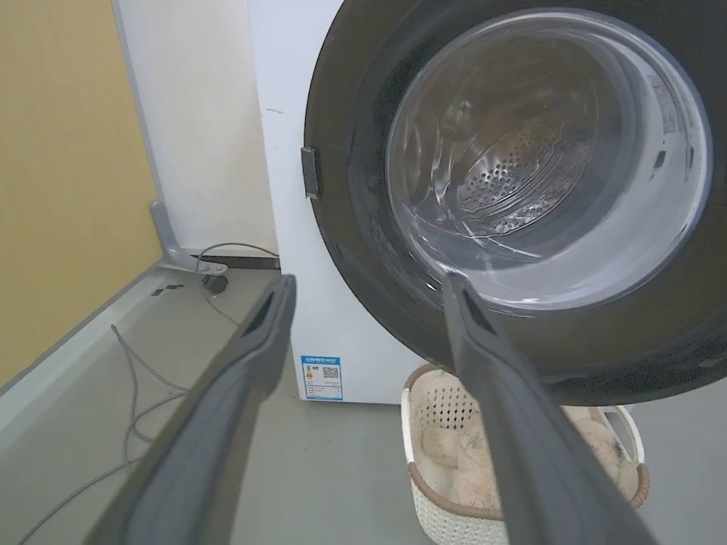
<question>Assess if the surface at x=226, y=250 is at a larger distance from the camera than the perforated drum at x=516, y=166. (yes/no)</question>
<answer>yes</answer>
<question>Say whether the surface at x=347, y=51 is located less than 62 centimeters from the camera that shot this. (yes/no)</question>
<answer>yes</answer>
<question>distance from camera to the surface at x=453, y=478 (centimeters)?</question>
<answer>56.3 centimeters</answer>
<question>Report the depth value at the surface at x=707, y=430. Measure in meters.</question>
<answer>0.638 meters</answer>
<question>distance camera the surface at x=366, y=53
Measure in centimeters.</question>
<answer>37.9 centimeters</answer>
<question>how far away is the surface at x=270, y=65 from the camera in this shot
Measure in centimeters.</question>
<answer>41.6 centimeters</answer>
